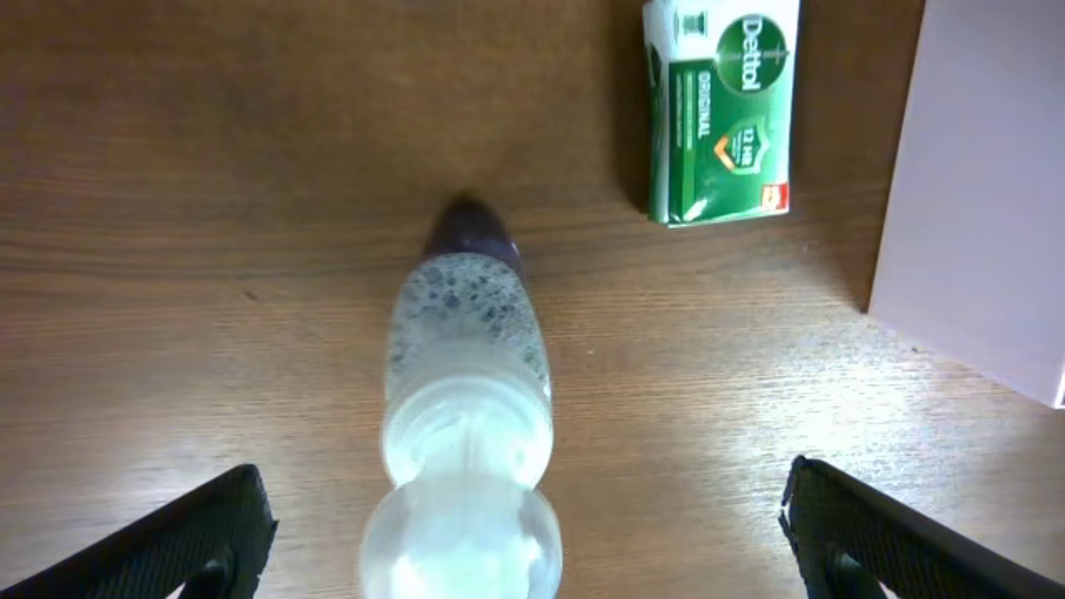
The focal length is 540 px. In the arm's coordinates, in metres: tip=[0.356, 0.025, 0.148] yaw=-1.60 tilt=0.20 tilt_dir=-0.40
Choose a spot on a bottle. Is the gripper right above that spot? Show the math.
Bottle: pixel (463, 539)
Spot straight below the gripper: (528, 479)
Error right in the picture ≈ -0.012 m
Error up in the picture ≈ -0.003 m
Picture right, in the arm's axes = (cos(yaw), sin(yaw)) = (cos(-1.60), sin(-1.60)) = (-0.029, -1.000)
Picture up, in the arm's axes = (-sin(yaw), cos(yaw)) = (1.000, -0.029)
Move = error right × picture right + error up × picture up = -0.012 × (-0.029, -1.000) + (-0.003) × (1.000, -0.029) = (-0.003, 0.012) m
New position = tip + move = (0.356, 0.025) + (-0.003, 0.012) = (0.353, 0.037) m
Length of the move = √((-0.003)² + 0.012²) = 0.012 m
Lined up (within 0.02 m)? 0.012 < 0.02, so yes
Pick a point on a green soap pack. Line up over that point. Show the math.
Green soap pack: pixel (719, 40)
Spot straight below the gripper: (528, 479)
Error right in the picture ≈ 0.077 m
Error up in the picture ≈ 0.098 m
Picture right, in the arm's axes = (cos(yaw), sin(yaw)) = (cos(-1.60), sin(-1.60)) = (-0.029, -1.000)
Picture up, in the arm's axes = (-sin(yaw), cos(yaw)) = (1.000, -0.029)
Move = error right × picture right + error up × picture up = 0.077 × (-0.029, -1.000) + 0.098 × (1.000, -0.029) = (0.096, -0.080) m
New position = tip + move = (0.356, 0.025) + (0.096, -0.080) = (0.452, -0.055) m
Length of the move = √(0.096² + (-0.080)²) = 0.125 m
Already lined up (within 0.02 m)? 0.125 ≥ 0.02, so no
